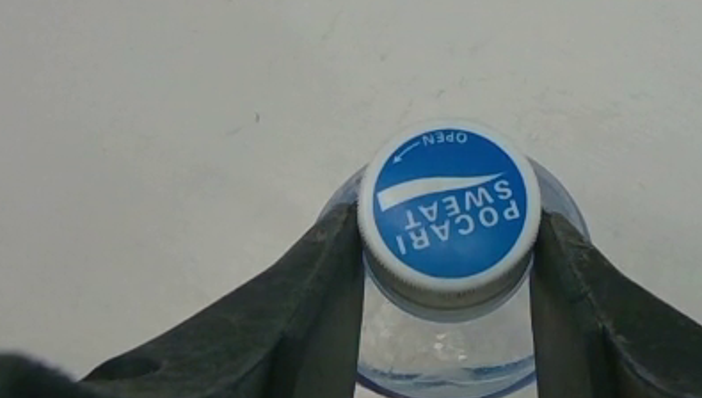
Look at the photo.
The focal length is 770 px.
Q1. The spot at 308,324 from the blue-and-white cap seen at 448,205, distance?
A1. approx. 3.7 cm

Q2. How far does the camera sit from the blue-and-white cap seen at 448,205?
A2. approx. 12.1 cm

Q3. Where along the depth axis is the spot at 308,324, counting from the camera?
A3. approx. 9.3 cm

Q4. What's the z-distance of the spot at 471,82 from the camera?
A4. approx. 37.7 cm

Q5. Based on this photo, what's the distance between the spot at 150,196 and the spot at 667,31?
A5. approx. 26.7 cm

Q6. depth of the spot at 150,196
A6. approx. 37.9 cm

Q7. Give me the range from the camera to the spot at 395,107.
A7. approx. 37.8 cm

